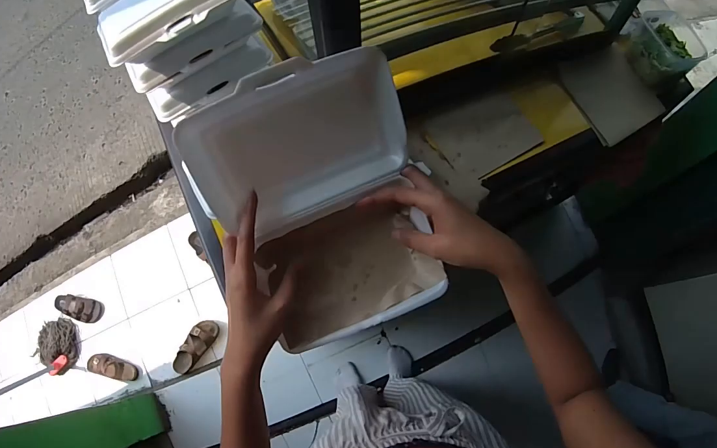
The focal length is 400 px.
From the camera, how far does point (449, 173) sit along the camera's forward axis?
606 mm

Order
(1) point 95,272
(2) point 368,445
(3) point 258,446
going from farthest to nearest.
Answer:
(1) point 95,272
(2) point 368,445
(3) point 258,446

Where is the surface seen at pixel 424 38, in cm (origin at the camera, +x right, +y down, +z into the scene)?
(10.3, -26.3, 52.2)

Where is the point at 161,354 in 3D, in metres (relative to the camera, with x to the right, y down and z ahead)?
(-0.763, 0.508, 1.370)

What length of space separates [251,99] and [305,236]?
150mm

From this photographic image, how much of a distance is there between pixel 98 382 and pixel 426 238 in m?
1.599

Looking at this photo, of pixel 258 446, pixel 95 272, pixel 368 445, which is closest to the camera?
pixel 258 446

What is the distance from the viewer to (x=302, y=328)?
1.269ft

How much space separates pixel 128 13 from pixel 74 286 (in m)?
1.543

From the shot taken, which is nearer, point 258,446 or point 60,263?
point 258,446

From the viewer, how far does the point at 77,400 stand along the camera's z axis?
1294 millimetres

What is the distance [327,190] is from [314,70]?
119 millimetres

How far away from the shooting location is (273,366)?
135.1 cm

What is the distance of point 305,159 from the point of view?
0.364 metres

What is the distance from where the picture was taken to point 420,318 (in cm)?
141.5

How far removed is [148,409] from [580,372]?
1.380 meters

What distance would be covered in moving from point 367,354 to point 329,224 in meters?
1.043

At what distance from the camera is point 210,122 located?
0.312 metres

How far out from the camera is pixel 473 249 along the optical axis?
0.354 m

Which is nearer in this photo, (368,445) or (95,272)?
(368,445)

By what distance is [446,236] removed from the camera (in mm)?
367

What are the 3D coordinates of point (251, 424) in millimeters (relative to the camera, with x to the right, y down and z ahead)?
(-101, 198, 350)

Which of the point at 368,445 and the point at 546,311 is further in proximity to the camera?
the point at 368,445
